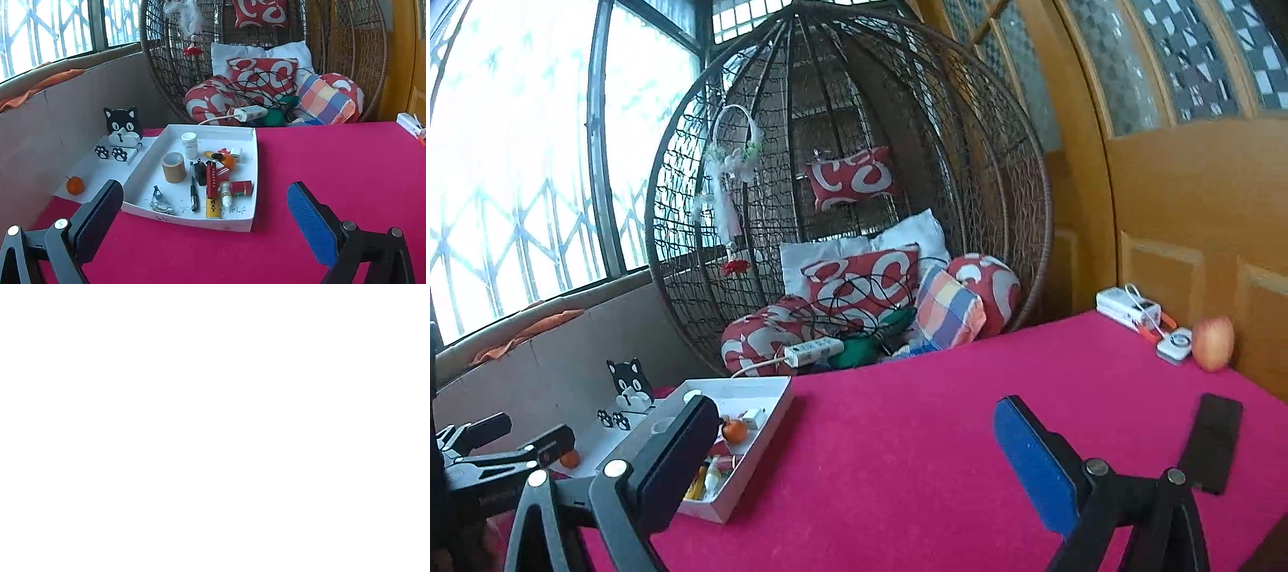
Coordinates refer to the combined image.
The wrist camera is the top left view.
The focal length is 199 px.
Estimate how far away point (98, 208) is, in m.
0.077
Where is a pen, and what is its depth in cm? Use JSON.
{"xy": [193, 189], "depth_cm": 38.7}
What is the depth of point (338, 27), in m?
0.766
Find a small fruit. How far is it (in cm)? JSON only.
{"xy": [74, 185], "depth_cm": 37.3}
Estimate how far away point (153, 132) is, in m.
0.627
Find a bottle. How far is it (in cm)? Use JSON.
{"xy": [189, 145], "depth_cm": 46.8}
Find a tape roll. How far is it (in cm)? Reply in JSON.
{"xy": [173, 167], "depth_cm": 39.7}
